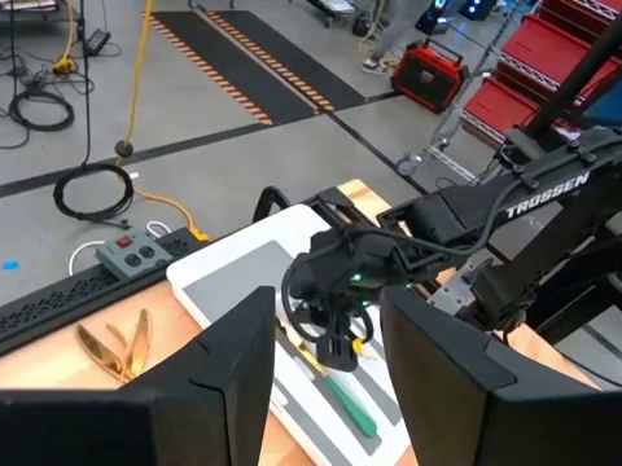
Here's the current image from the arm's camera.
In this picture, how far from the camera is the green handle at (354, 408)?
0.58 metres

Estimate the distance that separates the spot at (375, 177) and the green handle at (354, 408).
2.21 metres

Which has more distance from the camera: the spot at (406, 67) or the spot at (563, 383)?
the spot at (406, 67)

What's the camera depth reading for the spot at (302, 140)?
2.71 metres

